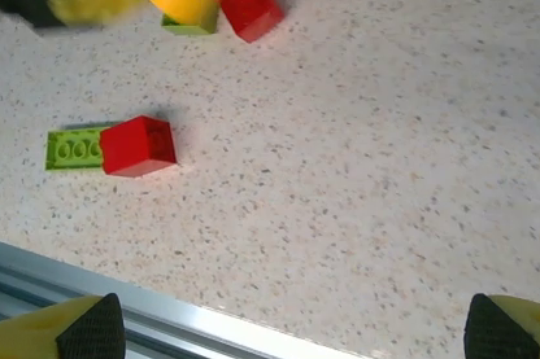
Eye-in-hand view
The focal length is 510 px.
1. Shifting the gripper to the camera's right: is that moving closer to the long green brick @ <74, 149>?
No
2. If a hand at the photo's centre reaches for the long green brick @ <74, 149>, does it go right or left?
Left
